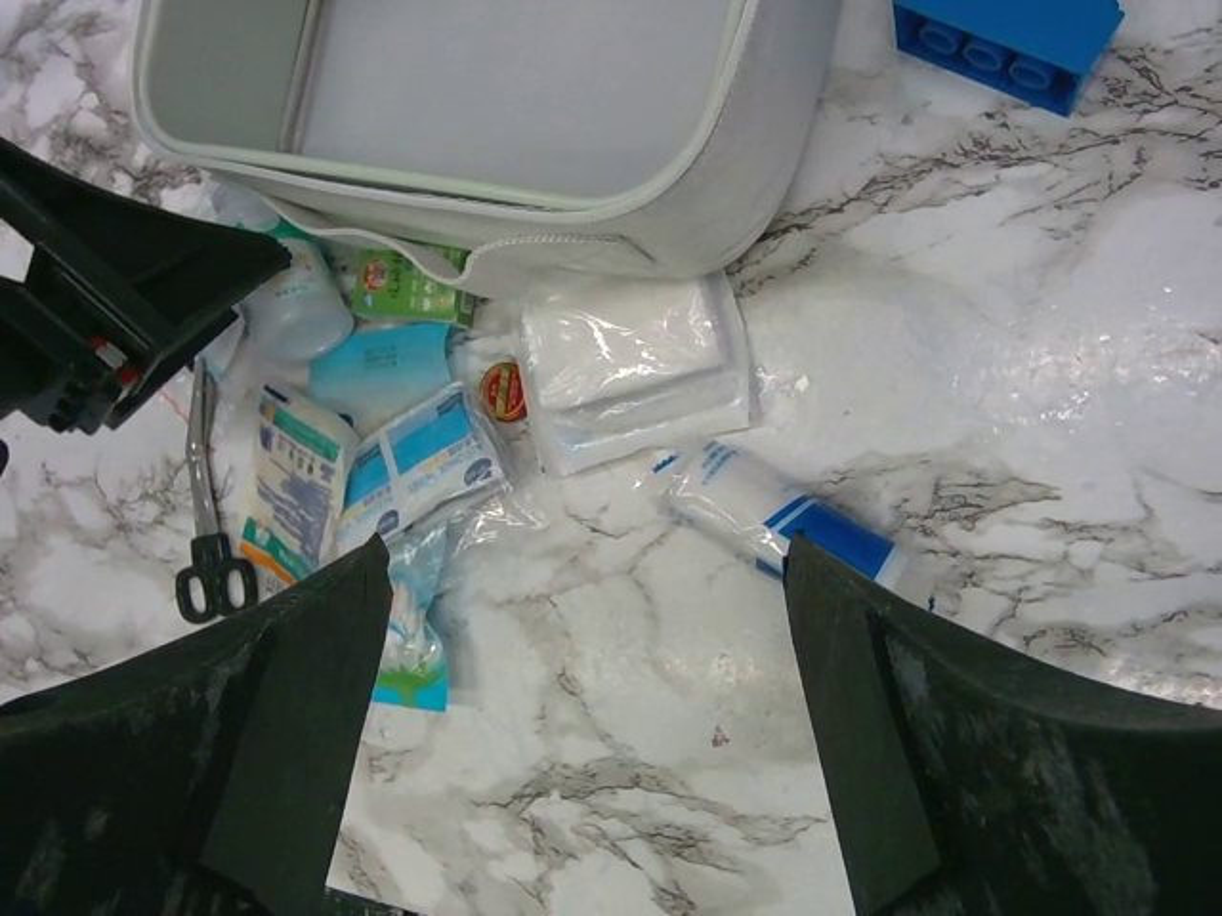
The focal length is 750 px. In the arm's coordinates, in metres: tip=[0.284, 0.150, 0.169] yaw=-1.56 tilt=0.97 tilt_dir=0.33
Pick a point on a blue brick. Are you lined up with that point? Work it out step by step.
Blue brick: pixel (1033, 48)
Spot straight below the gripper: (744, 526)
Gap right in the picture ~ 0.093 m
Gap up in the picture ~ 0.145 m
Picture right, in the arm's axes = (cos(yaw), sin(yaw)) = (cos(-1.56), sin(-1.56)) = (0.011, -1.000)
Picture up, in the arm's axes = (-sin(yaw), cos(yaw)) = (1.000, 0.011)
Move = gap right * picture right + gap up * picture up = 0.093 * (0.011, -1.000) + 0.145 * (1.000, 0.011) = (0.146, -0.091) m
New position = tip + move = (0.284, 0.150) + (0.146, -0.091) = (0.430, 0.059) m
Length of the move = sqrt(0.146**2 + (-0.091)**2) = 0.172 m
Lined up (within 0.02 m)? 0.172 >= 0.02, so no
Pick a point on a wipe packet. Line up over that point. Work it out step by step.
Wipe packet: pixel (434, 457)
Spot straight below the gripper: (744, 526)
Gap right in the picture ~ -0.140 m
Gap up in the picture ~ 0.028 m
Picture right, in the arm's axes = (cos(yaw), sin(yaw)) = (cos(-1.56), sin(-1.56)) = (0.011, -1.000)
Picture up, in the arm's axes = (-sin(yaw), cos(yaw)) = (1.000, 0.011)
Move = gap right * picture right + gap up * picture up = -0.140 * (0.011, -1.000) + 0.028 * (1.000, 0.011) = (0.026, 0.140) m
New position = tip + move = (0.284, 0.150) + (0.026, 0.140) = (0.310, 0.290) m
Length of the move = sqrt(0.026**2 + 0.140**2) = 0.142 m
Lined up already (within 0.02 m)? 0.142 >= 0.02, so no
